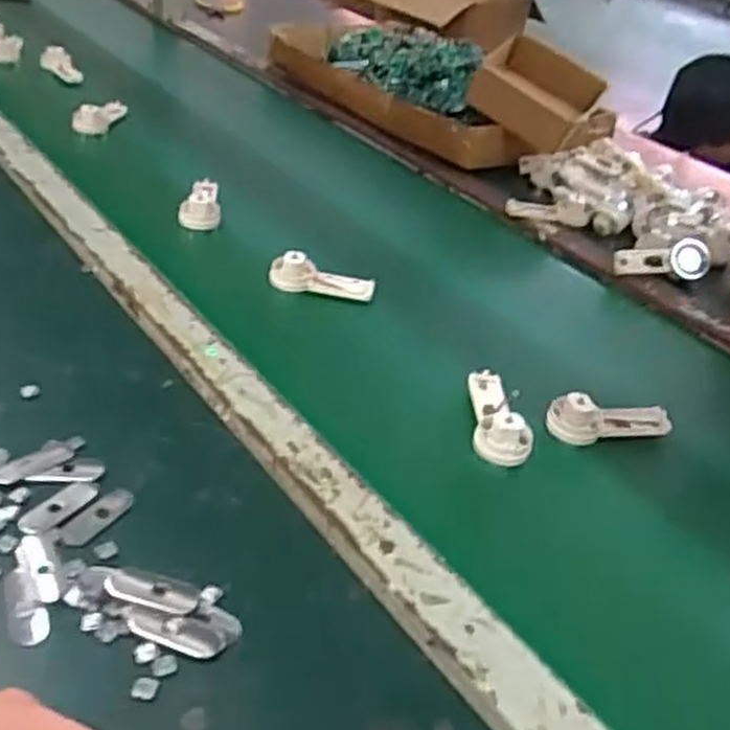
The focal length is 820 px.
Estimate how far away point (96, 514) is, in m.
0.505
